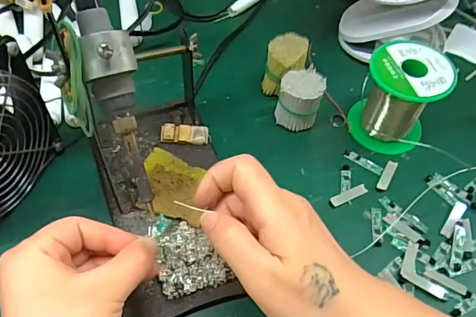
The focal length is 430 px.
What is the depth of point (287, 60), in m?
0.389
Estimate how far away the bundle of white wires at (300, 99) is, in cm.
38.4
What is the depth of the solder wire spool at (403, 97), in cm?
37.3
